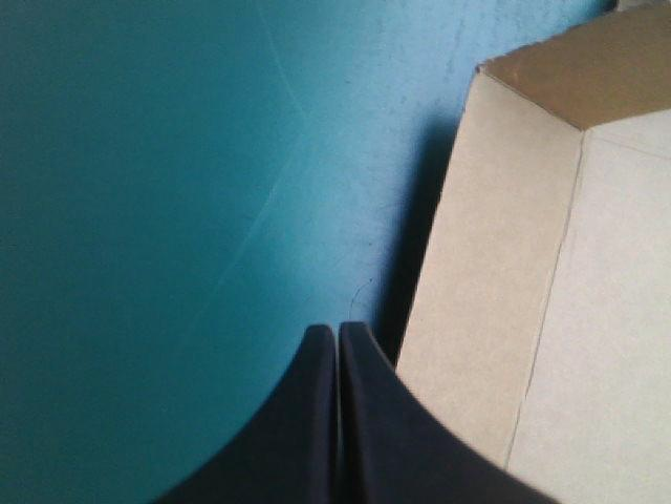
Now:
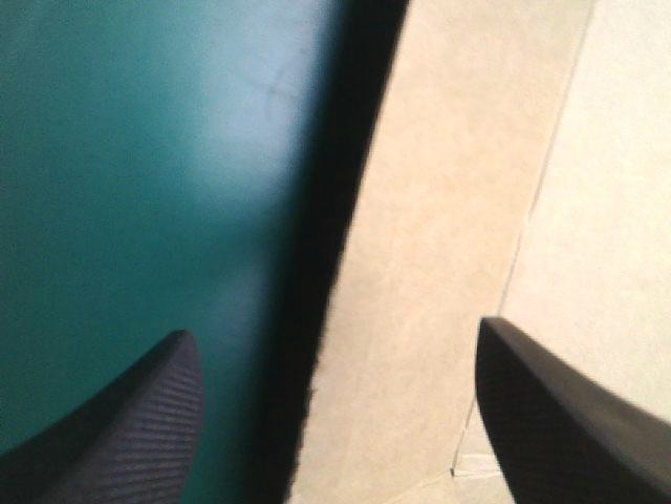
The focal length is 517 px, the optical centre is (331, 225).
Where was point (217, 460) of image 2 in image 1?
out of view
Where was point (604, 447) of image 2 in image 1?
on the gripper
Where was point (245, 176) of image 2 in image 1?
hidden
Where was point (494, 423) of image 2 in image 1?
on the gripper
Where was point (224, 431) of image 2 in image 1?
out of view
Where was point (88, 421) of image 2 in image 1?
on the gripper
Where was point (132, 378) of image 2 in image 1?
on the gripper
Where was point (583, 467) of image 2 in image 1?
on the gripper
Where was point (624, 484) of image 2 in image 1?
on the gripper
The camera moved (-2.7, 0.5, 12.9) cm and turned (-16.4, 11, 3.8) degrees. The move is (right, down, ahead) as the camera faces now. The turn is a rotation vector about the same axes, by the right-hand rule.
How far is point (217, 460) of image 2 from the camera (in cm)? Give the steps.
Same point in image 1: out of view, so can't triangulate
Depth by eye ~ 19.5 cm
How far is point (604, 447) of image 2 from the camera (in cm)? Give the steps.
Same point in image 1: it moves with the camera, so can't triangulate
Depth by eye ~ 6.8 cm
